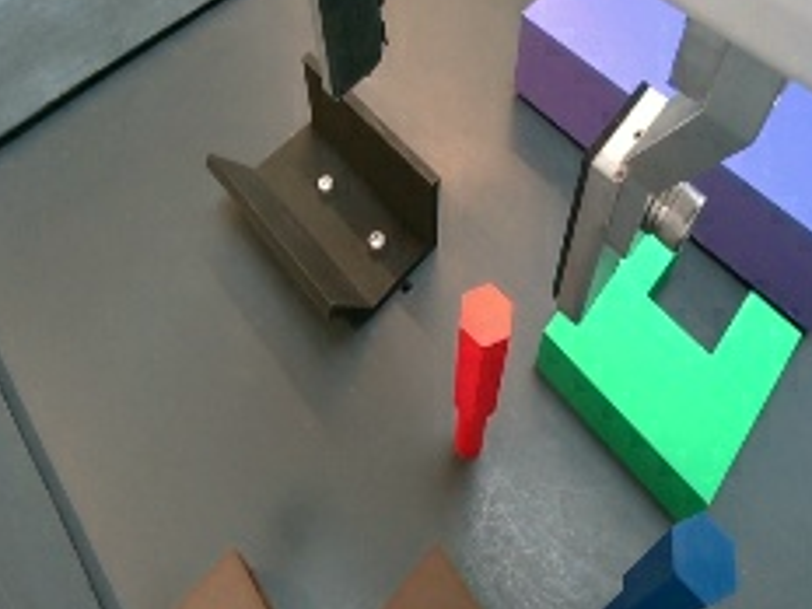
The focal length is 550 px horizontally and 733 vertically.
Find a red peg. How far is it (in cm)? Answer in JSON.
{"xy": [481, 369], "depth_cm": 22.0}
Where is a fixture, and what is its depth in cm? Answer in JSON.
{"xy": [330, 201], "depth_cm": 36.2}
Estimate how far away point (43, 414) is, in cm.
30.3
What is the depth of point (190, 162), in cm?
38.6
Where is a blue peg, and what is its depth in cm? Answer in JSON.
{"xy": [670, 579], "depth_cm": 17.7}
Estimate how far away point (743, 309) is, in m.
0.30
